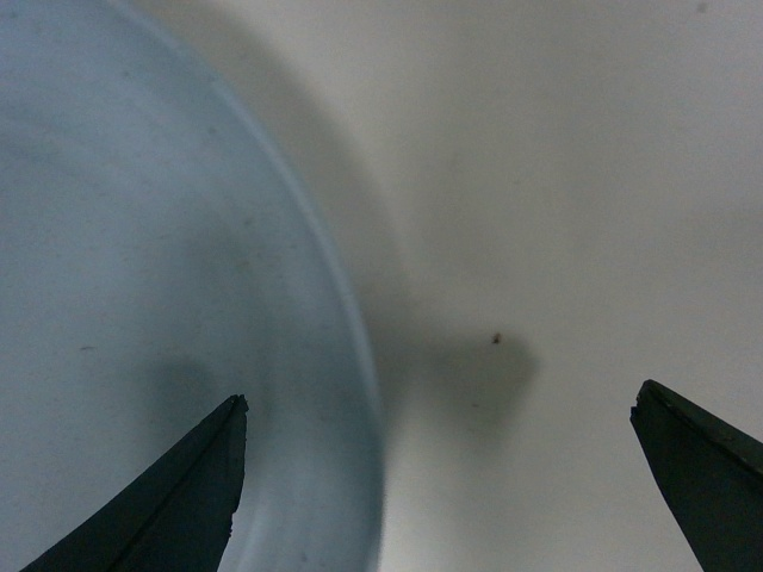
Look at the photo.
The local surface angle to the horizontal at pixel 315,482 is 9 degrees.
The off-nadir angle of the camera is 1 degree.
